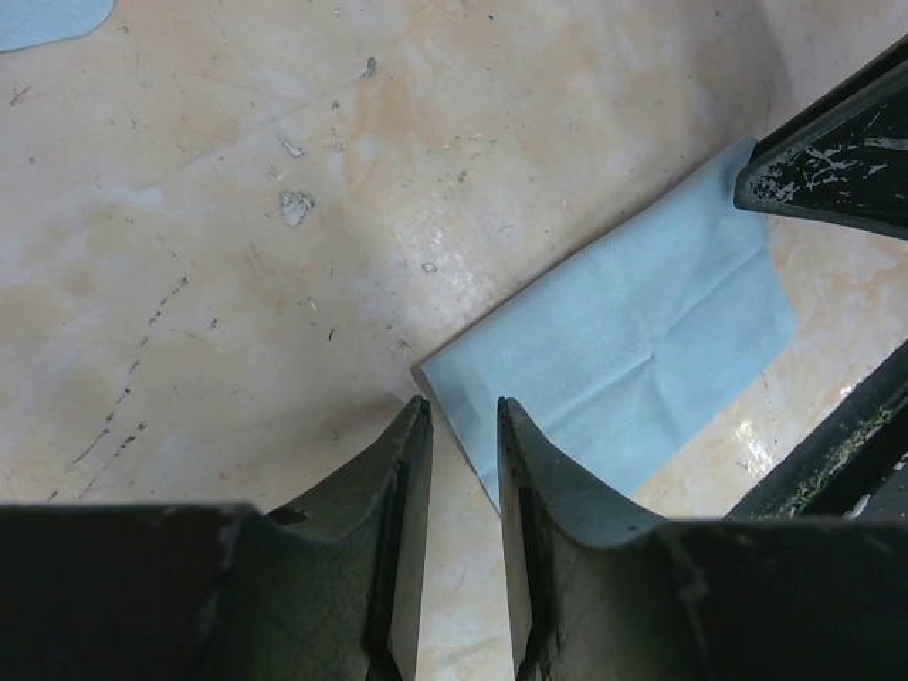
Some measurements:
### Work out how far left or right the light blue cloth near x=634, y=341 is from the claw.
5.6 centimeters to the right

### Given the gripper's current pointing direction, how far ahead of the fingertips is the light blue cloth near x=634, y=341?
3.7 centimeters

